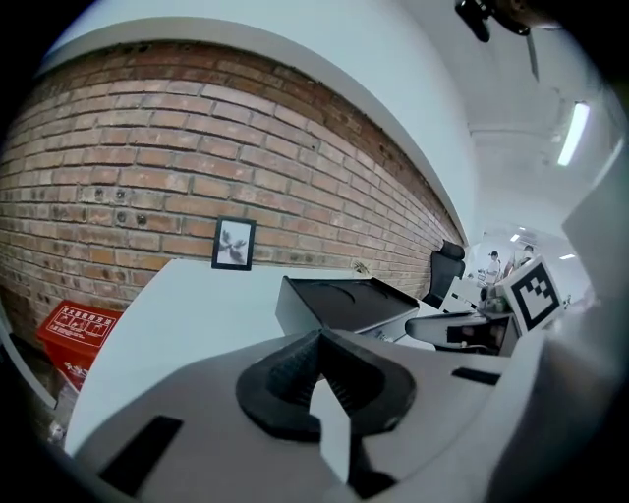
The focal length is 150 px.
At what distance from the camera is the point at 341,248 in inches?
24.94

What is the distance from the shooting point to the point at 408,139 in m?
0.513

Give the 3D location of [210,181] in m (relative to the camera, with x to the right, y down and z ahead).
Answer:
(-0.292, -0.199, 0.335)

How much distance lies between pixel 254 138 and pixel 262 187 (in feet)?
0.504

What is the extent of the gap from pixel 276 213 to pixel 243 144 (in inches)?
9.17

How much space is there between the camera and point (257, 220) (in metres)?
0.434

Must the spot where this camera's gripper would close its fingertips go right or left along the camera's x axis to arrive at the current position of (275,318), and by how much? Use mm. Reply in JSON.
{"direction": "left", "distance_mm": 81}

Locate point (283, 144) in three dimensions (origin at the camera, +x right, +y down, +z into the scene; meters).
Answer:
(-0.104, -0.342, 0.400)

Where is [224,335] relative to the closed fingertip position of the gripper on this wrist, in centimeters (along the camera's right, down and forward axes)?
(-14.0, 6.5, 6.6)

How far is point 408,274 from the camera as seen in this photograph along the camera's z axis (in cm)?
106.4

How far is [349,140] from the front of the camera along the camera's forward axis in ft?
1.655

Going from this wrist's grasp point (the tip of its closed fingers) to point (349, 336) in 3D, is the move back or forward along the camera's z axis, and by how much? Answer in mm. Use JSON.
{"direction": "back", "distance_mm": 24}

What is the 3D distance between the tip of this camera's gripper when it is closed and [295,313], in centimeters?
9.1

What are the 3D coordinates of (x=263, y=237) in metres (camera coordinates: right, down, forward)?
(-0.169, -0.051, 0.457)

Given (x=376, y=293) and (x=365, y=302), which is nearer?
(x=365, y=302)

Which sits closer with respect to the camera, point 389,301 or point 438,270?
point 389,301

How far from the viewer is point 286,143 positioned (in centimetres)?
40.4

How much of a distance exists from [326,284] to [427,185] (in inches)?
45.51

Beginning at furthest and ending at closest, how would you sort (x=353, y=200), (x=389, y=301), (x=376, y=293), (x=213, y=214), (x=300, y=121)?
(x=353, y=200), (x=300, y=121), (x=213, y=214), (x=376, y=293), (x=389, y=301)

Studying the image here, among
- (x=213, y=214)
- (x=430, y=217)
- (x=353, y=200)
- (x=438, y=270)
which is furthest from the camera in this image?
(x=438, y=270)

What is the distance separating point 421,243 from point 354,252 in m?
0.767

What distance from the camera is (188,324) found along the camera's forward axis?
165 mm

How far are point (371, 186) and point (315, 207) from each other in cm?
30.7

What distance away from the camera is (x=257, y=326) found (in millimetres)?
215

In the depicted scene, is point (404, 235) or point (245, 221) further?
point (404, 235)

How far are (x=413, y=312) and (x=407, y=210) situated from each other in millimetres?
796

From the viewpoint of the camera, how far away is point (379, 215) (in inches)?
27.72
